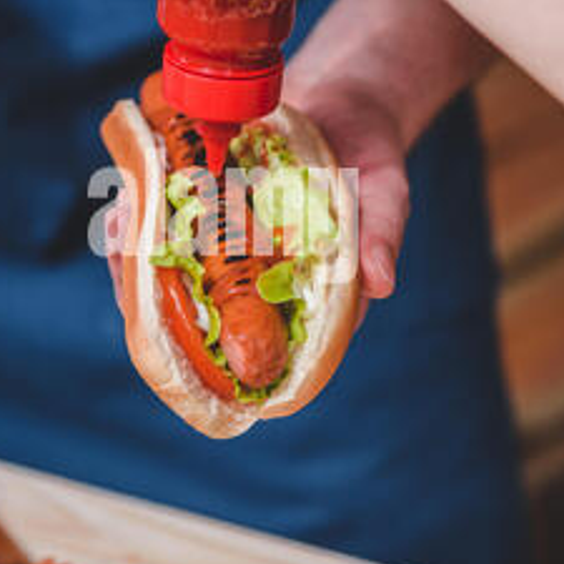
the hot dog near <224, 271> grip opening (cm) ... 8.8
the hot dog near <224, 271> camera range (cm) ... 86.7
